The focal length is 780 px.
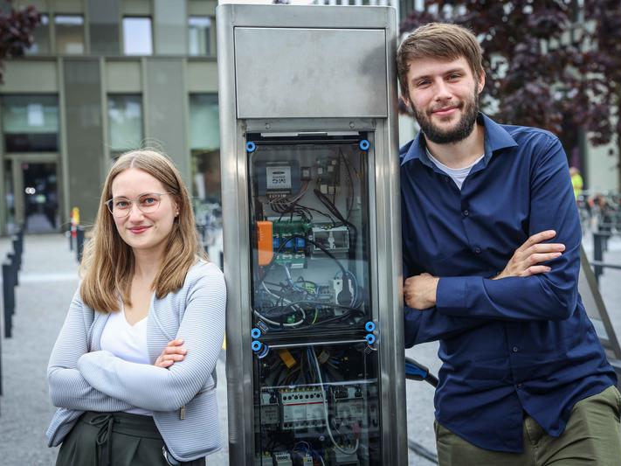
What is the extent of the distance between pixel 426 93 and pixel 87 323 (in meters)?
1.42

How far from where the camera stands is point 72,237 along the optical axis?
20.1 metres

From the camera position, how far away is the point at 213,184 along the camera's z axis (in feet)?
92.4

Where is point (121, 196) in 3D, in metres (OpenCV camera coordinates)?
(-0.67, -0.13, 2.77)

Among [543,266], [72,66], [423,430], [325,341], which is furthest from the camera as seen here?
[72,66]

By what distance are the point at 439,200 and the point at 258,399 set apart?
3.45 feet

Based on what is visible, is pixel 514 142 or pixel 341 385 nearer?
pixel 514 142

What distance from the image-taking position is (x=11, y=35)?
10.6m

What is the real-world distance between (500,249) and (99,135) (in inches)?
1013

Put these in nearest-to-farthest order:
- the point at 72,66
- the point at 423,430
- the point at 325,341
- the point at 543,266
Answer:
the point at 543,266, the point at 325,341, the point at 423,430, the point at 72,66

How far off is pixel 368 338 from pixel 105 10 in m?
26.4

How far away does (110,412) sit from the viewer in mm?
2630

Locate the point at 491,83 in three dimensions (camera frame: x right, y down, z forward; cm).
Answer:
(194, -160, 835)

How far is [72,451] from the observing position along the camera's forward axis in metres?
2.64

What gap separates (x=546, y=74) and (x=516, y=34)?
1.78ft

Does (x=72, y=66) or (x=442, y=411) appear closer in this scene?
(x=442, y=411)

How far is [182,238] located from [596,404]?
4.98 feet

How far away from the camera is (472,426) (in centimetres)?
256

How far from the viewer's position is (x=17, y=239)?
48.6 ft

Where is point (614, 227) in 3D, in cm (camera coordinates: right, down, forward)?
(732, -13, 1874)

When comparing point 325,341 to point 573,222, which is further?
point 325,341

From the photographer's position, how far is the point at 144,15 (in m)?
27.2

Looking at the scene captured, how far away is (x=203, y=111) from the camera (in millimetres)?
27671
